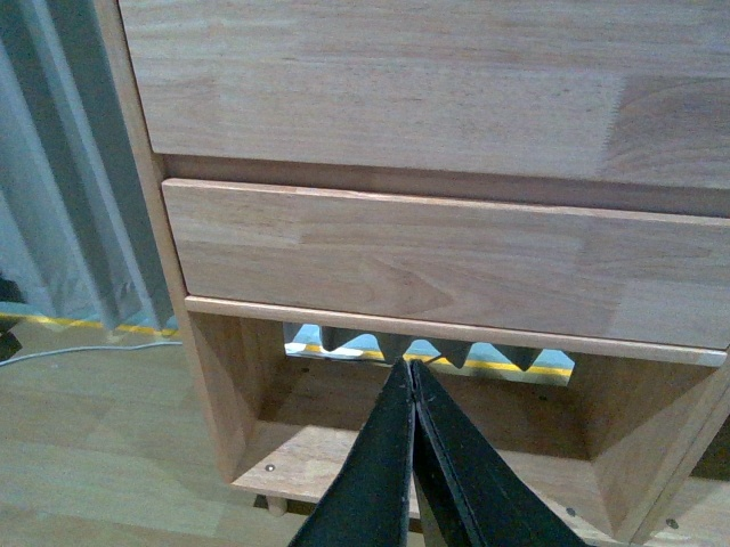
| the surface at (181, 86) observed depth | 0.368 meters |
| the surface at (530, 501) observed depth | 0.063 meters |
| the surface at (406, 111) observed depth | 0.352 meters |
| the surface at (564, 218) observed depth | 0.379 meters |
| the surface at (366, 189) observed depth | 0.401 meters |
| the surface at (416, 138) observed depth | 0.363 meters |
